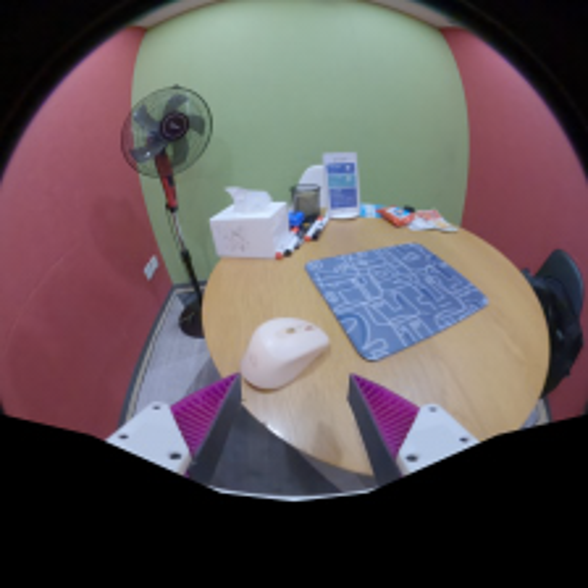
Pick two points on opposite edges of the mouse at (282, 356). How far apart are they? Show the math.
Physical size ≈ 7.2 cm
Endpoints: (255, 329), (300, 373)
Size in pixels = √((300 - 255)² + (373 - 329)²) = 63 px
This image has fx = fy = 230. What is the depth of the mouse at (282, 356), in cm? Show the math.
Depth = focal length × physical size / size in pixels = 230 × 7.2 / 63 = 26.3 cm
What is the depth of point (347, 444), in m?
0.183
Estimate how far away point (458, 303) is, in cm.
32.0
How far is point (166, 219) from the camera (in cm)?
133.9
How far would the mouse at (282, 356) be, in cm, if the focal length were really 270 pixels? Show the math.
Depth = focal length × physical size / size in pixels = 270 × 7.2 / 63 = 30.9 cm
